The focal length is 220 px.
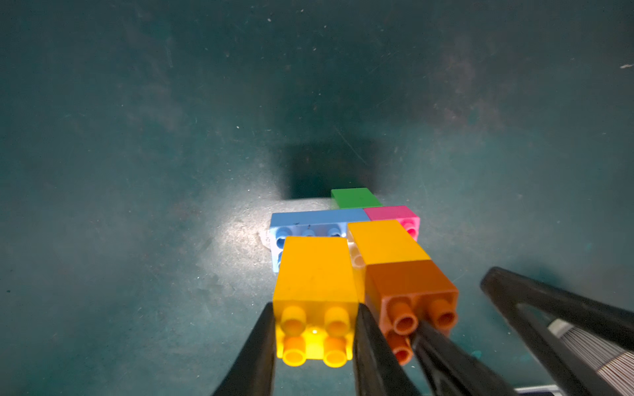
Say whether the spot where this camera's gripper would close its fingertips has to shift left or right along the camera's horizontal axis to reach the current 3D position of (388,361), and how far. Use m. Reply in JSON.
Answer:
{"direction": "right", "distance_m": 0.021}

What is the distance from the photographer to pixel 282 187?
183 millimetres

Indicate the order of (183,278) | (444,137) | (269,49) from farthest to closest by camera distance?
(183,278) > (444,137) > (269,49)

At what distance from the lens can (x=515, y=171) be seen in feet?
0.642

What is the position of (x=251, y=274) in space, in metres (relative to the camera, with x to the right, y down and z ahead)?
(-0.058, 0.071, 0.207)

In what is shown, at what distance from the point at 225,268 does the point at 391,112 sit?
0.621ft

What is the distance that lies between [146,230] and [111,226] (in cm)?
2.7

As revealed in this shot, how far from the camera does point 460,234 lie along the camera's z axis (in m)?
0.212

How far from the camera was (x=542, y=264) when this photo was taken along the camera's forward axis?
0.231 m

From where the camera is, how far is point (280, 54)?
154mm

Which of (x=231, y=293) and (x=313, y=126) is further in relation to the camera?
(x=231, y=293)

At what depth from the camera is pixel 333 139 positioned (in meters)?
0.174

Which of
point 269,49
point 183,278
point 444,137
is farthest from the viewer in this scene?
point 183,278

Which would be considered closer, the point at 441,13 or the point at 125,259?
the point at 441,13

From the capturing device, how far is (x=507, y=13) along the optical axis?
6.20 inches

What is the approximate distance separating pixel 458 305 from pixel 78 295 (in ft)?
1.220

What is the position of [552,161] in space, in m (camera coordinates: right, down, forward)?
(0.211, -0.027, 0.196)

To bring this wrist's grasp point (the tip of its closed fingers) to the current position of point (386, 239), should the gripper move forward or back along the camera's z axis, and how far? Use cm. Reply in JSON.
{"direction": "forward", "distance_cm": 2.0}

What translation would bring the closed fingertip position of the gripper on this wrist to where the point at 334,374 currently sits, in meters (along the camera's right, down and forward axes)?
(0.023, 0.146, 0.163)

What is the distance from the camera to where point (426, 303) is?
0.088 meters

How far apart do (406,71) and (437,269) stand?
0.134 m

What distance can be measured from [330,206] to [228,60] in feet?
0.415

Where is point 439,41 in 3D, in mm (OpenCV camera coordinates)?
(91, -103, 160)

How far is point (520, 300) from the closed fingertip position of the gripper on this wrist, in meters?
0.097

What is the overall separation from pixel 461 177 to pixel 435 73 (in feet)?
0.278

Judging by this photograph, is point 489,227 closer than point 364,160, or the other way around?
point 364,160

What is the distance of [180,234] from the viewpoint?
18.9cm
